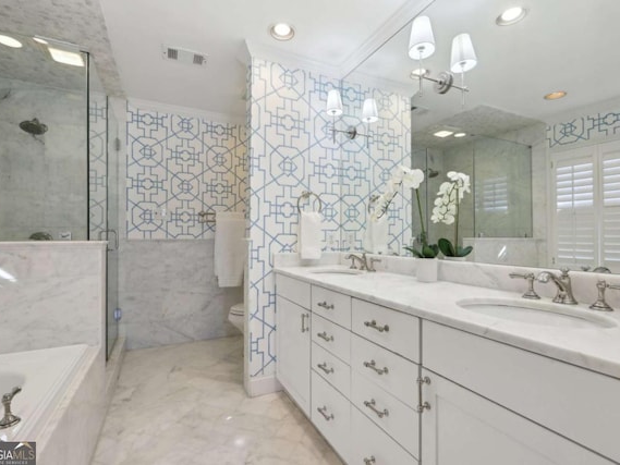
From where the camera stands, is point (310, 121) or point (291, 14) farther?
point (310, 121)

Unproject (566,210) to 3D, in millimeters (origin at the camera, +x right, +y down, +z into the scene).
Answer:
(947, -81, 1091)

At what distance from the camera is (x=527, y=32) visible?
122 centimetres

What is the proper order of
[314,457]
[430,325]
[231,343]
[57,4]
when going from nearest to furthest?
[430,325], [314,457], [57,4], [231,343]

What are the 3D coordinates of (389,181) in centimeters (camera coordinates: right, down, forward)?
(53, -34, 197)

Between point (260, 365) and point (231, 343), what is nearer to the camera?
point (260, 365)

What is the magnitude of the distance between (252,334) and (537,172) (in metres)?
1.81

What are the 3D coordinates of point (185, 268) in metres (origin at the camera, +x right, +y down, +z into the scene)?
(-1.26, 0.36, 3.06)

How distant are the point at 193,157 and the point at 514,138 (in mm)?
2781

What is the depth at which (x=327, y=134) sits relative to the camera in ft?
7.54

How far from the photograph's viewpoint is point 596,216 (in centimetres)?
102

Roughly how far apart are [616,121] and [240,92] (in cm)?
256

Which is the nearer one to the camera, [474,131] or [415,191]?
[474,131]

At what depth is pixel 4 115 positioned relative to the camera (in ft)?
6.98

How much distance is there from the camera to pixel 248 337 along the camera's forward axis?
80.1 inches

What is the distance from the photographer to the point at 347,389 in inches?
49.4

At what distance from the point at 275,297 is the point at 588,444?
174 centimetres

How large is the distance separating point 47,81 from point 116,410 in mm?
2284

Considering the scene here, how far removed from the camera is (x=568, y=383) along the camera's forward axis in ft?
1.85

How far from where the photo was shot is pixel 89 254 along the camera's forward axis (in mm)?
1710

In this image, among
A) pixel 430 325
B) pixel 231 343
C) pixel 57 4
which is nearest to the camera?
pixel 430 325

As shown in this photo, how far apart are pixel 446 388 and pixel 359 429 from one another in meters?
0.54

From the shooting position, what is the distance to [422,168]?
171 centimetres
